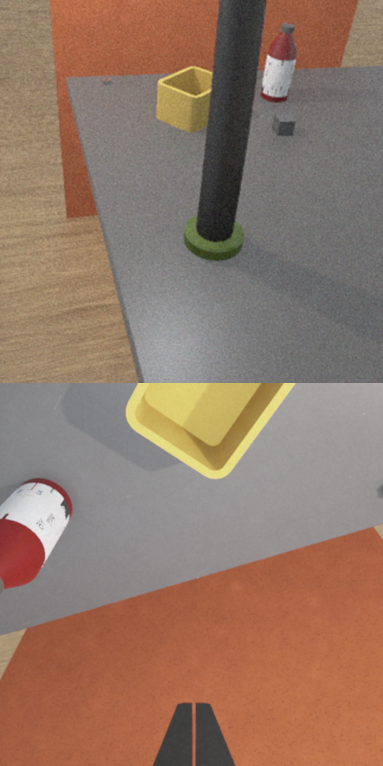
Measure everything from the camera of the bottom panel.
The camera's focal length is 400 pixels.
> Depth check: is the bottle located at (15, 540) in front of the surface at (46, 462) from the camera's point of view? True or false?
true
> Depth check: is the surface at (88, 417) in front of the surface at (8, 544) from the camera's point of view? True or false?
false
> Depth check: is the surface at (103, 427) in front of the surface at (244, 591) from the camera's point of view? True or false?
true
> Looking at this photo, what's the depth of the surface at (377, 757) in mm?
around 550 mm
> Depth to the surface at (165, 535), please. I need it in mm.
around 498 mm
